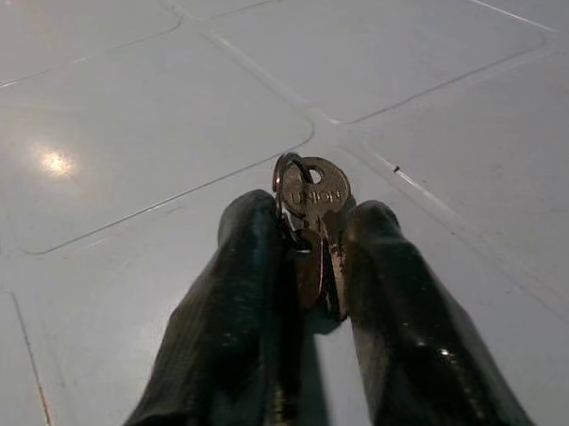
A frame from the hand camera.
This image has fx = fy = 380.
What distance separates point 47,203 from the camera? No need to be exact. ~13 cm.
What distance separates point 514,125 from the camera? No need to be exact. ~13 cm.
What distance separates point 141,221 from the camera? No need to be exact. ~12 cm.
